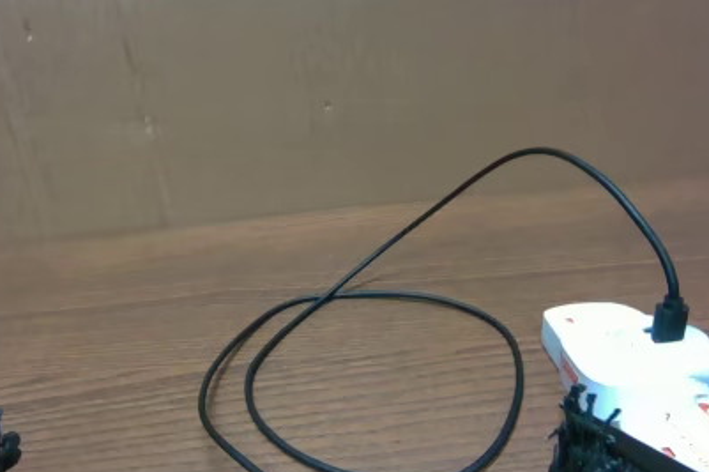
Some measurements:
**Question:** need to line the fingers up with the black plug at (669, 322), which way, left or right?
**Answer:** Right

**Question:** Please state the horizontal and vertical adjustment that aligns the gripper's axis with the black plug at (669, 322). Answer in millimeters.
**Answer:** 190 mm to the right, 87 mm down

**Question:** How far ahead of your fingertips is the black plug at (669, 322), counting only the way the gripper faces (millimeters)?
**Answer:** Around 167 mm

